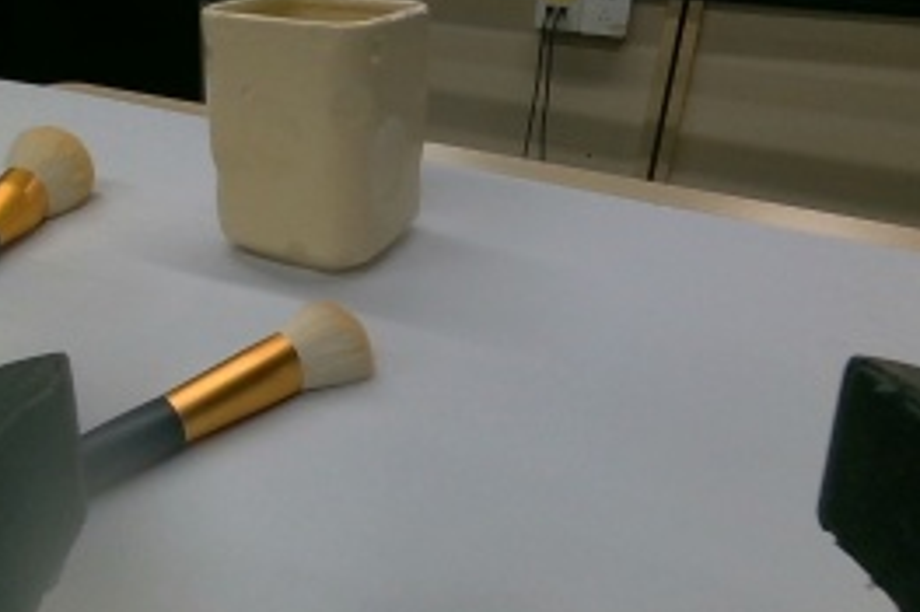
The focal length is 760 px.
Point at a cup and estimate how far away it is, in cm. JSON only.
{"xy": [316, 54], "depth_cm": 29.3}
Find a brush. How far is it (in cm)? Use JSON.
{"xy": [40, 190], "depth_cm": 37.8}
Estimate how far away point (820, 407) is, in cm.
26.5
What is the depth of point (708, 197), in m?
0.509
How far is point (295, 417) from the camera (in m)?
0.254
